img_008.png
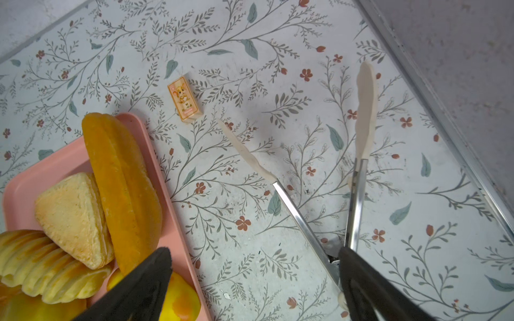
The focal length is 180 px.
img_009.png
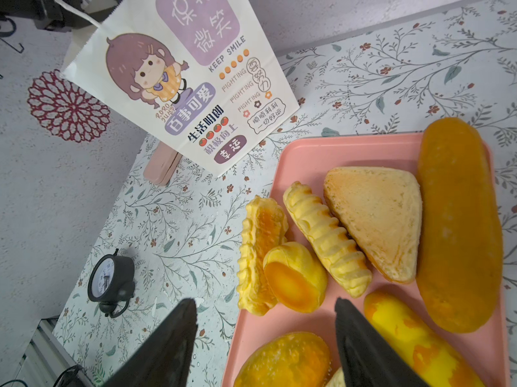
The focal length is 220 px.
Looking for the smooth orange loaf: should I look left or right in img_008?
left
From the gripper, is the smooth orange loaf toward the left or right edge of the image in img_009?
right
